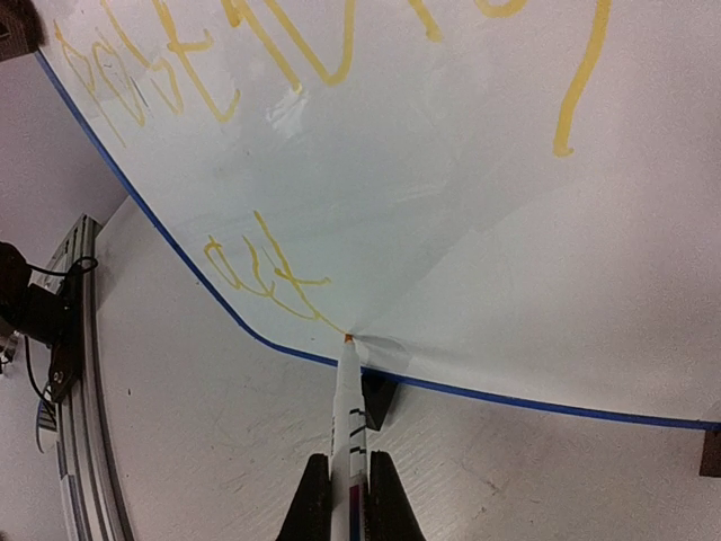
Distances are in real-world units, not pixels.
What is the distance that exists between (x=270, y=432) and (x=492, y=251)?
0.571 feet

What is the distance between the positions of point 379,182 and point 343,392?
70 millimetres

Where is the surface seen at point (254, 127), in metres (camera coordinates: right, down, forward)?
(-0.024, -0.035, 0.089)

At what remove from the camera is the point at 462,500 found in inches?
5.69

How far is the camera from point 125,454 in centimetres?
26.1

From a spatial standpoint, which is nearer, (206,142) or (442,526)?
(206,142)

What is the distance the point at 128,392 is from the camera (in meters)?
0.291

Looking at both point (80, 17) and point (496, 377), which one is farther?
point (496, 377)

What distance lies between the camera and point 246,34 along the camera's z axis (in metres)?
0.068

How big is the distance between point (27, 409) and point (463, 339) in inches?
23.28

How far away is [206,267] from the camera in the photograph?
0.550ft

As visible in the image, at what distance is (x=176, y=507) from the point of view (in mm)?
213

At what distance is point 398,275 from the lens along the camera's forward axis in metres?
0.108

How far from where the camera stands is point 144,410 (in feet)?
0.887

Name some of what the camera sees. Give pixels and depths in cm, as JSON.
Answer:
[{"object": "white marker", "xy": [350, 417], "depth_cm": 11.1}]

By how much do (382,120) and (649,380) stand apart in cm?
10.4

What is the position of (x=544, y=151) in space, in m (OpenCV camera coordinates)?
(0.034, -0.021, 0.061)

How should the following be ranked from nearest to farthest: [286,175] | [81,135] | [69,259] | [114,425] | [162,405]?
[286,175] → [162,405] → [114,425] → [81,135] → [69,259]
